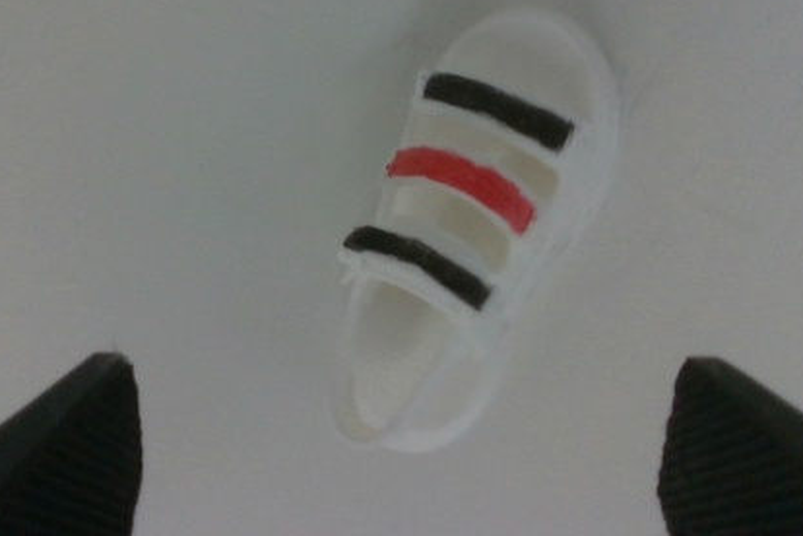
1. Need the left-right offset of the shoe at (472,228) wrt the fingertips.
24 millimetres right
2. How far in the gripper's pointing direction does the shoe at (472,228) lie beyond the fingertips?
approx. 107 millimetres
